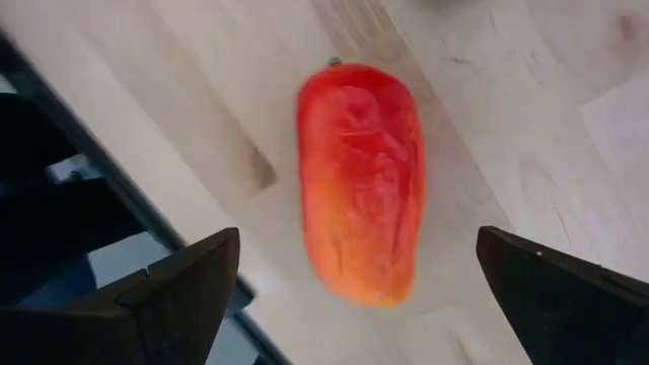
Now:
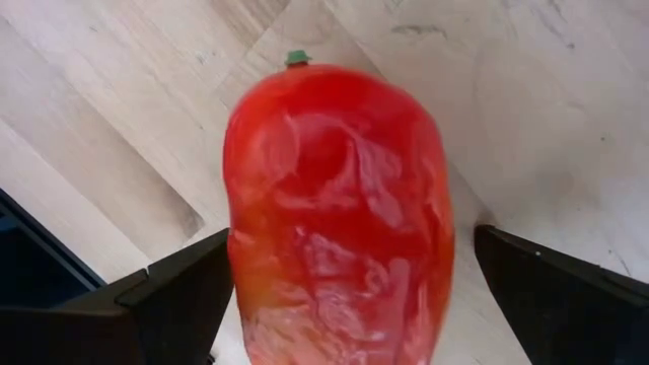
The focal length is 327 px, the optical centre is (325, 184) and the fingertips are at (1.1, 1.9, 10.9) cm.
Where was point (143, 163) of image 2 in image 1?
[240, 131]
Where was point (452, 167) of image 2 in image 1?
[465, 146]
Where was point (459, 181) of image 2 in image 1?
[468, 156]
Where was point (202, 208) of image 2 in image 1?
[279, 168]
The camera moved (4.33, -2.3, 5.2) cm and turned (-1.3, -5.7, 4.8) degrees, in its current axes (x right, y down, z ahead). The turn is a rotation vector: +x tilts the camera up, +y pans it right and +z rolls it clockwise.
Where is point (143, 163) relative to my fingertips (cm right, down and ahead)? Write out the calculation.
Same point in image 1: (240, 131)
Lens distortion: small
With the camera's turn undone = (240, 131) rotated by (1.3, 5.7, -4.8) degrees = (269, 130)
Disparity in x = 269 - 143 = 126 px
Pixels from centre = 269 - 325 = -56 px
Depth = (focal length * move right - pixels from centre * move ahead) / disparity = (327 * 4.33 - (-56) * 5.2) / 126 = (1415.91 - (-291.2)) / 126 = 1707.11 / 126 = 13.5 cm
Right of the camera = (x - centre x) * depth / focal length = (143 - 325) * 13.5 / 327 = -7.5 cm
Down from the camera = (y - centre y) * depth / focal length = (163 - 184) * 13.5 / 327 = -0.9 cm
From the fingertips = (right, down, depth) - fingertips = (-7.5, -0.9, 13.5) - (1.1, 1.9, 10.9) = (-8.6, -2.8, 2.6) cm
Between the fingers? no
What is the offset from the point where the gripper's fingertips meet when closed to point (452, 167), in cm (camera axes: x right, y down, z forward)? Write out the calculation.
Same point in image 1: (465, 146)
Lens distortion: small
With the camera's turn undone = (465, 146) rotated by (1.3, 5.7, -4.8) degrees = (502, 123)
Disparity in x = 502 - 452 = 50 px
Pixels from centre = 502 - 325 = 177 px
Depth = (focal length * move right - pixels from centre * move ahead) / disparity = (327 * 4.33 - 177 * 5.2) / 50 = (1415.91 - 920.4) / 50 = 495.51 / 50 = 9.9 cm
Right of the camera = (x - centre x) * depth / focal length = (452 - 325) * 9.9 / 327 = 3.8 cm
Down from the camera = (y - centre y) * depth / focal length = (167 - 184) * 9.9 / 327 = -0.5 cm
From the fingertips = (right, down, depth) - fingertips = (3.8, -0.5, 9.9) - (1.1, 1.9, 10.9) = (2.7, -2.4, -1.0) cm
Between the fingers? no
